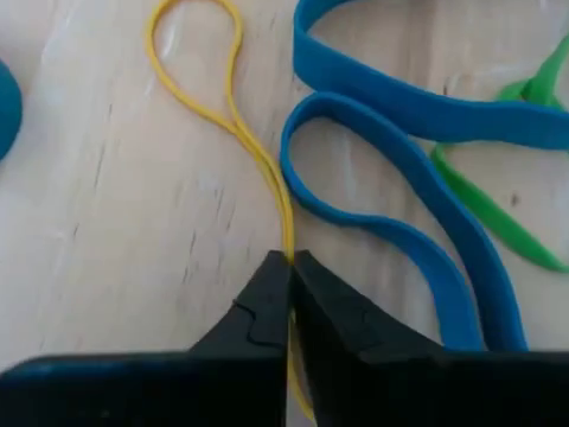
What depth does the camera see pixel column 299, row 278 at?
About 0.089 meters.

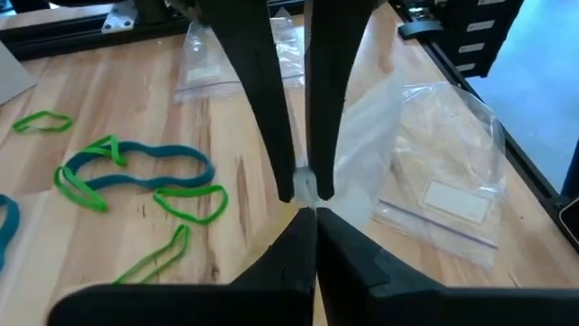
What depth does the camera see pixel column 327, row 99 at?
About 0.102 meters.

